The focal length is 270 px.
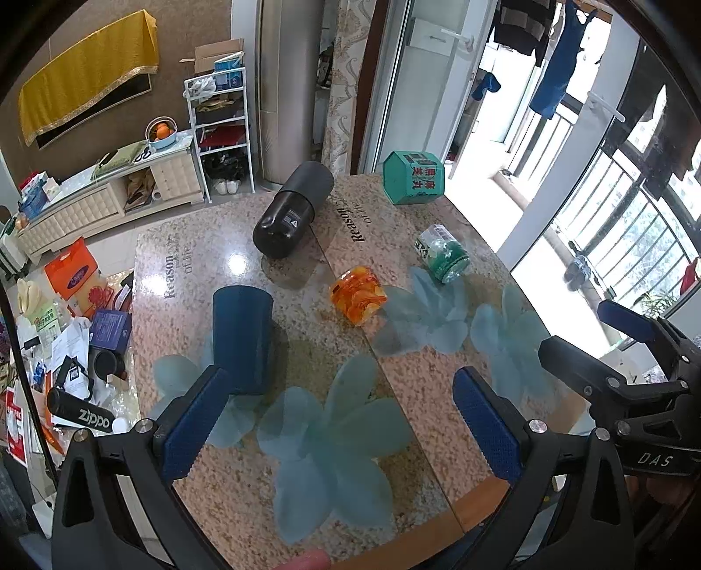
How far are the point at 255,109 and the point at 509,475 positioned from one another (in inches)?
69.67

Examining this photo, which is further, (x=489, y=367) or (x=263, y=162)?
(x=263, y=162)

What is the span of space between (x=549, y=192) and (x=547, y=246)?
174.9 centimetres

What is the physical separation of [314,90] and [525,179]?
216.7 centimetres

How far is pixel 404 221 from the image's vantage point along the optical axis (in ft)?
1.63

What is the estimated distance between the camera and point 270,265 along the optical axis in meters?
0.41

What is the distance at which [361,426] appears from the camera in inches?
11.57

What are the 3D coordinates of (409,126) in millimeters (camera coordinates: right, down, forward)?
(426, -1089, 1498)

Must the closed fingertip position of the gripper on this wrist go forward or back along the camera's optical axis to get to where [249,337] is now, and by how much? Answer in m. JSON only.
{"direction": "forward", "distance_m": 0.147}

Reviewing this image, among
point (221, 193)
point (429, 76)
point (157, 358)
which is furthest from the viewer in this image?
point (221, 193)

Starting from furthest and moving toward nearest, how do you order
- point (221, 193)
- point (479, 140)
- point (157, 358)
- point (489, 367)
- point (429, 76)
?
point (479, 140) > point (221, 193) > point (429, 76) > point (489, 367) > point (157, 358)

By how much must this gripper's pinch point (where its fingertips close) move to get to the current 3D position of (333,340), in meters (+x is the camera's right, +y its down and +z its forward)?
(-0.015, 0.031, 0.221)

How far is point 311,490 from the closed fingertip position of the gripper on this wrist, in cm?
22.6

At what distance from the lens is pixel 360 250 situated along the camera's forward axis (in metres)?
0.44

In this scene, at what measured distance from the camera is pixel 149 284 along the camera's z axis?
1.177 ft

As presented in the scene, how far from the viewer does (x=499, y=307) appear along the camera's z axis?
414 millimetres

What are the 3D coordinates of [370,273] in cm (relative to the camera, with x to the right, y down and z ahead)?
(3.3, -2.2, 33.7)

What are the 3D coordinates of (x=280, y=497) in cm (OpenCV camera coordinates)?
(-7.3, 23.5, 23.4)

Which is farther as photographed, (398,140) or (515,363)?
(398,140)

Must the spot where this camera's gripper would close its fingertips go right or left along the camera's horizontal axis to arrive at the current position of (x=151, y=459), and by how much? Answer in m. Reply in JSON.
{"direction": "left", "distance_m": 0.055}

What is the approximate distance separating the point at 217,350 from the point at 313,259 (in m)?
0.21

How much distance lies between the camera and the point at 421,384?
33.0 centimetres

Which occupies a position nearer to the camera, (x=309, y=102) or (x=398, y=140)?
(x=309, y=102)

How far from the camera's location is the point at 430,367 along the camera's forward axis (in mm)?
345

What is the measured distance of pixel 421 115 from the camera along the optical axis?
1.42 meters

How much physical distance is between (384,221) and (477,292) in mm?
213

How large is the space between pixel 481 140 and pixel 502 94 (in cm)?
47.8
